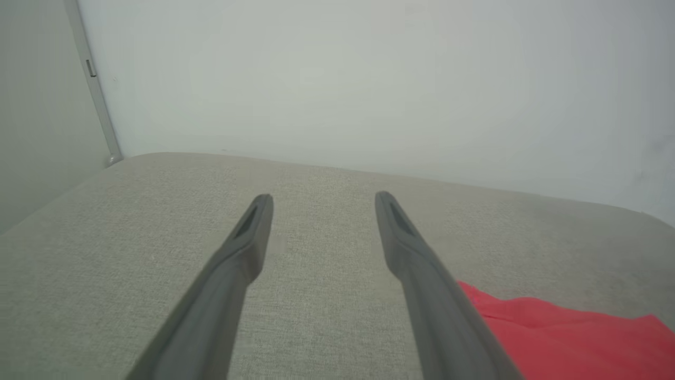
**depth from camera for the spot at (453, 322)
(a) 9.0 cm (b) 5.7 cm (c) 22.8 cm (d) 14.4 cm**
(b) 5.7 cm

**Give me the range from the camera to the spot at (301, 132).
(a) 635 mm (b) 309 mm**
(a) 635 mm

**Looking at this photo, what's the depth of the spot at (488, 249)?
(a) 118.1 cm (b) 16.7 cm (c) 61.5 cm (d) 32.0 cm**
(d) 32.0 cm

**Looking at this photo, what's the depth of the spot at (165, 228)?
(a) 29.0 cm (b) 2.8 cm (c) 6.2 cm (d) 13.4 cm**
(a) 29.0 cm

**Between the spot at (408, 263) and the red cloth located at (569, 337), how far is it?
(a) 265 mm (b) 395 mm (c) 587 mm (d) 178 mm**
(a) 265 mm

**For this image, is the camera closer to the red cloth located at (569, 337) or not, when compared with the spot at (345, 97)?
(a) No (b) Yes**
(b) Yes

